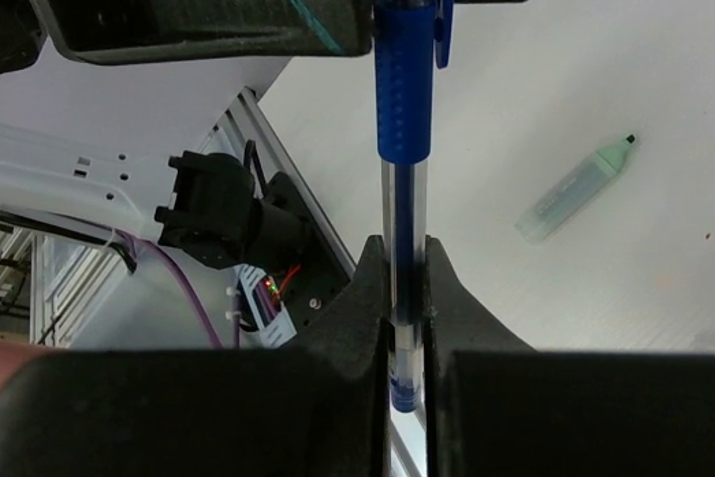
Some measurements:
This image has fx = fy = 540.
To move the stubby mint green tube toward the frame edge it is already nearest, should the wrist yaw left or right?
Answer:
left
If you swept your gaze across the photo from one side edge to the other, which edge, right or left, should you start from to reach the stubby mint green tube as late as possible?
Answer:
left
